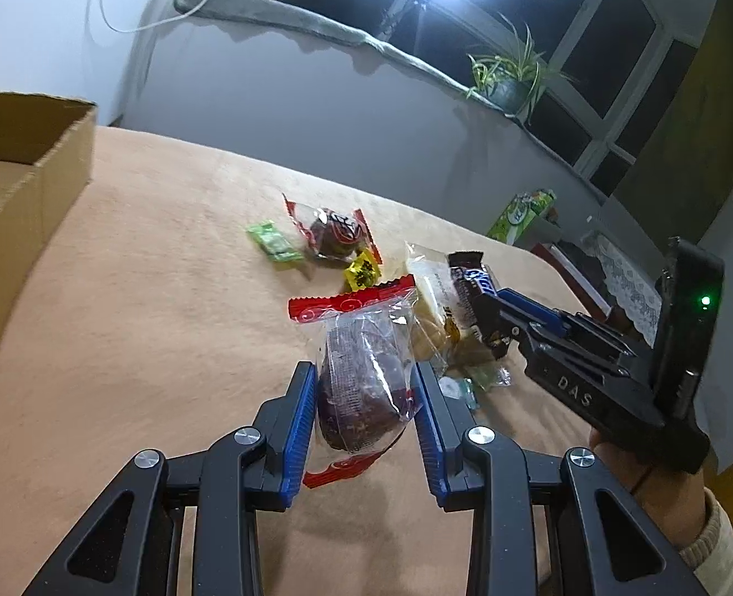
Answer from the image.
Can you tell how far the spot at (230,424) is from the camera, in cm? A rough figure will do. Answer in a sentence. The spot at (230,424) has a depth from the camera of 14 cm.
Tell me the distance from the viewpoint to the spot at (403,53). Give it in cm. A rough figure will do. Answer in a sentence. The spot at (403,53) has a depth from the camera of 62 cm.
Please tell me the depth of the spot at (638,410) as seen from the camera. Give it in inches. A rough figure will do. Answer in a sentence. The spot at (638,410) lies at roughly 5 in from the camera.
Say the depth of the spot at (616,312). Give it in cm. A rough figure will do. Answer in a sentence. The estimated depth of the spot at (616,312) from the camera is 114 cm.
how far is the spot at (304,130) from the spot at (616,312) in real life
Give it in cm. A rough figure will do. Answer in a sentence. In the real scene, the spot at (616,312) and the spot at (304,130) are separated by 133 cm, point to point.
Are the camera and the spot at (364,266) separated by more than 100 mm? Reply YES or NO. YES.
